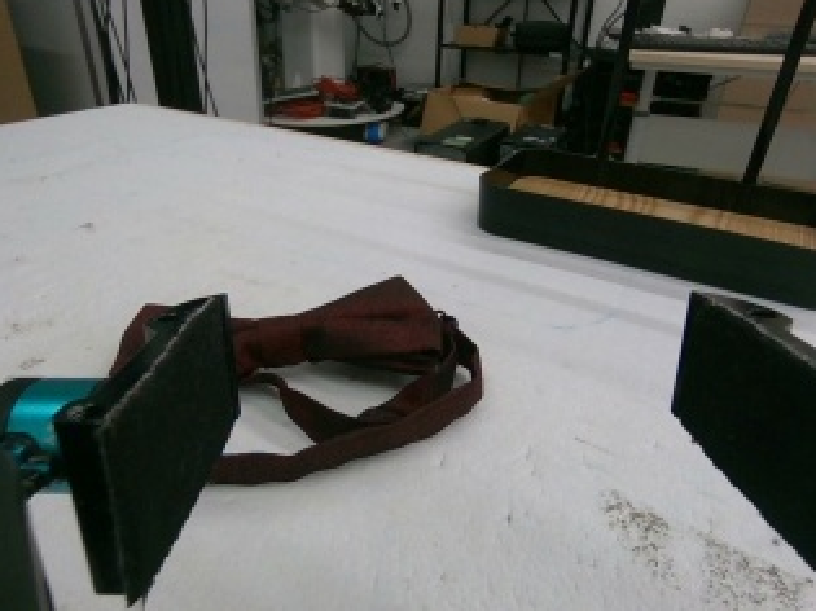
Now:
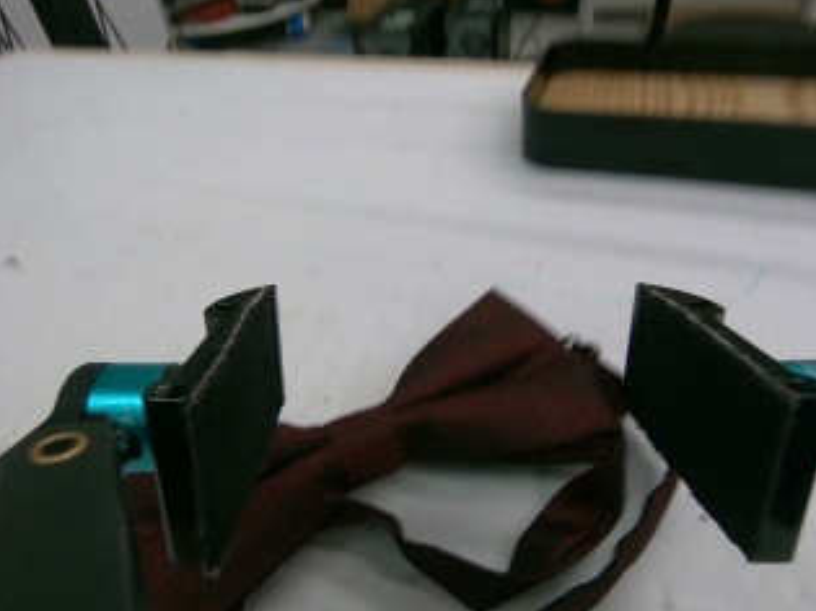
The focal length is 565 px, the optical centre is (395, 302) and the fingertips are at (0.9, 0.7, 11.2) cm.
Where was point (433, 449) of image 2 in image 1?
[321, 345]
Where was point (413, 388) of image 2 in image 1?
[321, 313]
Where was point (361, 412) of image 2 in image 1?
[281, 317]
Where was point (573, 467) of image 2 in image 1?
[411, 378]
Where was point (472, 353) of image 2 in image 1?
[367, 303]
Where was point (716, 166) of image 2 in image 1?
[610, 246]
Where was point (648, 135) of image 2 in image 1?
[571, 220]
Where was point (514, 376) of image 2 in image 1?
[389, 319]
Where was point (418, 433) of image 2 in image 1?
[313, 333]
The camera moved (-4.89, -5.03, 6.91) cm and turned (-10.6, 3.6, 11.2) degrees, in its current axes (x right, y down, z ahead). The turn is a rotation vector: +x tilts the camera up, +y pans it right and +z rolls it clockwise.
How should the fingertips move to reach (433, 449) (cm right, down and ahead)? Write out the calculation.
Same point in image 1: (321, 345)
Lens distortion: small
With the camera's turn undone = (321, 345) rotated by (10.6, -3.6, -11.2) degrees = (284, 258)
Shift in y = 258 − 449 = -191 px
Pixels from centre = 258 − 302 = -44 px
Depth = (focal length × move down − pixels from centre × move ahead) / shift = (565 × (-5.03) − (-44) × 6.91) / (-191) = (-2841.95 − (-304.04)) / (-191) = -2537.91 / (-191) = 13.3 cm
Right of the camera = (x − centre x) × depth / focal length = (433 − 395) × 13.3 / 565 = 0.9 cm
Down from the camera = (y − centre y) × depth / focal length = (449 − 302) × 13.3 / 565 = 3.5 cm
From the fingertips = (right, down, depth) − fingertips = (0.9, 3.5, 13.3) − (0.9, 0.7, 11.2) = (0.0, 2.8, 2.1) cm
Would the fingertips close on that exact spot? no
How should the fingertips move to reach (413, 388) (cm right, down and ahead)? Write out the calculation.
Same point in image 1: (321, 313)
Lens distortion: small
With the camera's turn undone = (321, 313) rotated by (10.6, -3.6, -11.2) degrees = (277, 226)
Shift in y = 226 − 388 = -162 px
Pixels from centre = 226 − 302 = -76 px
Depth = (focal length × move down − pixels from centre × move ahead) / shift = (565 × (-5.03) − (-76) × 6.91) / (-162) = (-2841.95 − (-525.16)) / (-162) = -2316.79 / (-162) = 14.3 cm
Right of the camera = (x − centre x) × depth / focal length = (413 − 395) × 14.3 / 565 = 0.5 cm
Down from the camera = (y − centre y) × depth / focal length = (388 − 302) × 14.3 / 565 = 2.2 cm
From the fingertips = (right, down, depth) − fingertips = (0.5, 2.2, 14.3) − (0.9, 0.7, 11.2) = (-0.4, 1.5, 3.1) cm
Would the fingertips close on that exact spot? no
